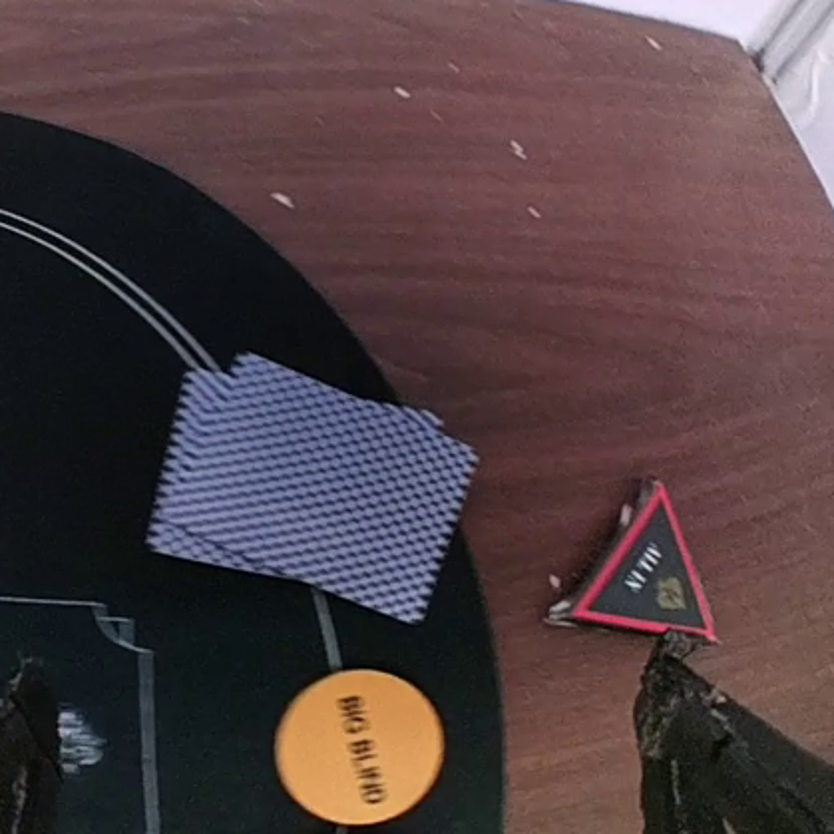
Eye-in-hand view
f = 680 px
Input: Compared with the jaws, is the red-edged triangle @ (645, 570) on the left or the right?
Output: Right.
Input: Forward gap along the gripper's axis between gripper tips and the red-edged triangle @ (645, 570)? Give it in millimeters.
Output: 96 mm.
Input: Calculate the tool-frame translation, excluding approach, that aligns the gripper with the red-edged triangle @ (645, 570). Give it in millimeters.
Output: Right: 104 mm and down: 64 mm.
